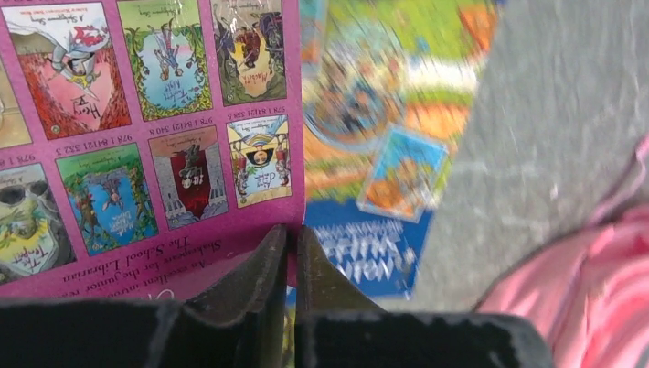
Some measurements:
Of the pair the spot at pixel (x=517, y=209) and the thin magenta book at (x=106, y=130), the one farther out is the spot at pixel (x=517, y=209).
The spot at pixel (x=267, y=135) is at a depth of 135 mm.
Of the two, the spot at pixel (x=53, y=90) and the spot at pixel (x=404, y=37), the one nearest the camera is the spot at pixel (x=53, y=90).
The nearer to the camera, of the spot at pixel (x=437, y=270) and the spot at pixel (x=537, y=25), is the spot at pixel (x=537, y=25).
From where the picture was taken, the spot at pixel (x=68, y=259) is about 110 mm away.
The distance from the thin magenta book at (x=106, y=130) to the spot at pixel (x=53, y=90) is 15 mm.
A straight line from the spot at pixel (x=537, y=25) to the spot at pixel (x=68, y=259) would be 280 mm long.
